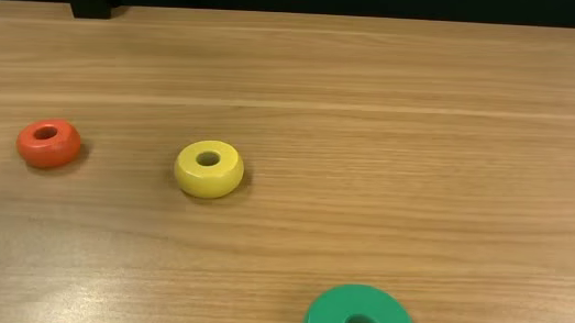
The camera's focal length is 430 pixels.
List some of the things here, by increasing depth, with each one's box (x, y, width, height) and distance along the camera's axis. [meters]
1. yellow ring: [174, 141, 70, 57], 0.292 m
2. red ring: [16, 119, 65, 49], 0.308 m

